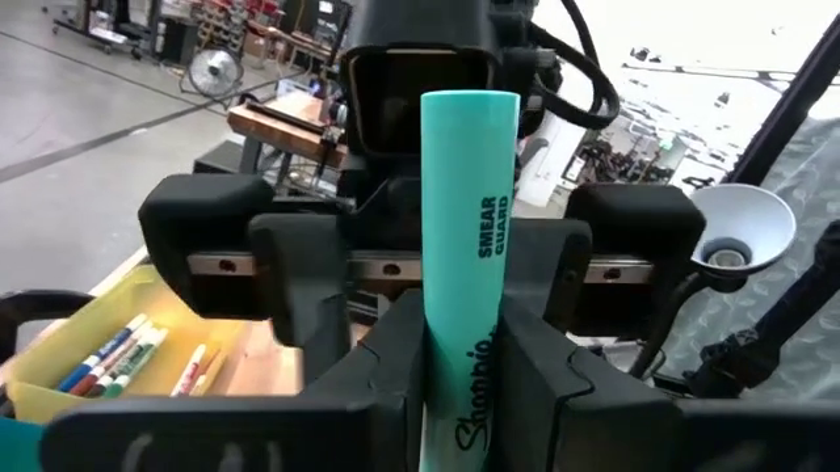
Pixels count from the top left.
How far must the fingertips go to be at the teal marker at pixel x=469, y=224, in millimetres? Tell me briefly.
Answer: 40 mm away.
